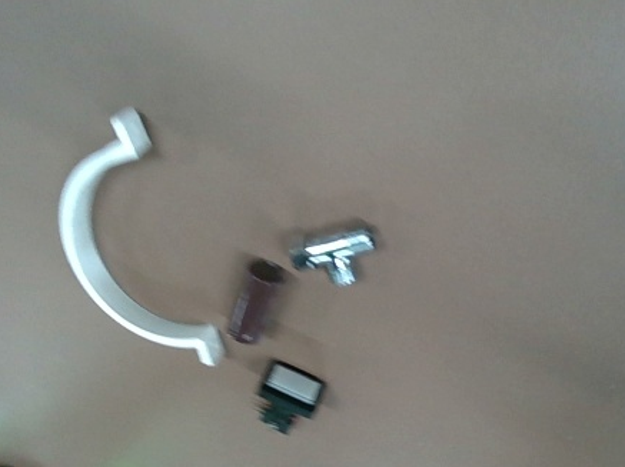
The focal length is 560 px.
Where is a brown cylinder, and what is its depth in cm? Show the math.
Location: (255, 300)
Endpoints: (237, 341), (270, 262)
Size in pixels = √((270 - 237)² + (341 - 262)²) = 86 px
Actual size ≈ 6.6 cm
Depth = focal length · actual size / size in pixels = 560 · 6.6 / 86 = 43.0 cm
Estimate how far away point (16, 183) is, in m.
0.43
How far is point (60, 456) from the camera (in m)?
0.58
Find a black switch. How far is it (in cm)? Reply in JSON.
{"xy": [289, 393], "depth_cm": 44.3}
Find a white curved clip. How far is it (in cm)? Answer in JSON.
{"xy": [87, 256], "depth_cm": 44.0}
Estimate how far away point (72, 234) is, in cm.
42.1
